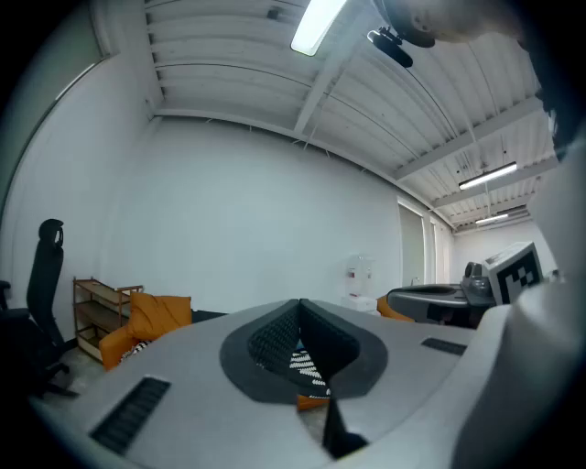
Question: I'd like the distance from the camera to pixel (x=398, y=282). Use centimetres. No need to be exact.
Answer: 196 centimetres.

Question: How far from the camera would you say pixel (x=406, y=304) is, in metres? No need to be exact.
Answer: 0.12 metres.

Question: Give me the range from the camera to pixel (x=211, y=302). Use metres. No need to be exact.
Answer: 1.10 metres.

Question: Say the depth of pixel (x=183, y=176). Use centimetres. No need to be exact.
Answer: 115 centimetres.

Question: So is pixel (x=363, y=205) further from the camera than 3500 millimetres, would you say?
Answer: No.

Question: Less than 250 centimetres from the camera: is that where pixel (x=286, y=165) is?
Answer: Yes.

